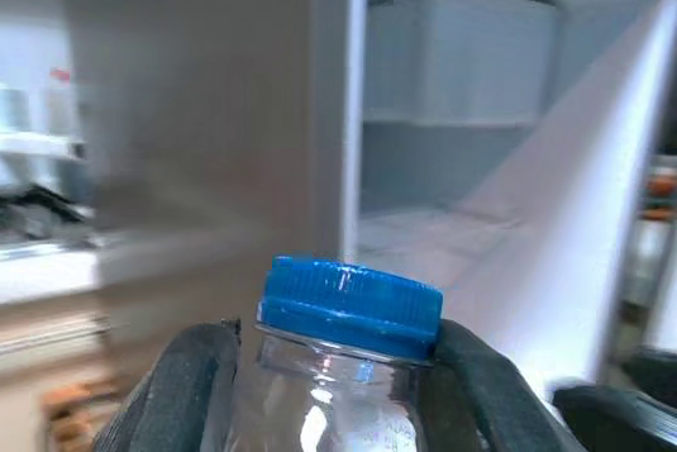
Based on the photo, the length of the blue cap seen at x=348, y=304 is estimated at 3.0cm.
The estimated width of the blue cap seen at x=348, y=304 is 1.3cm.
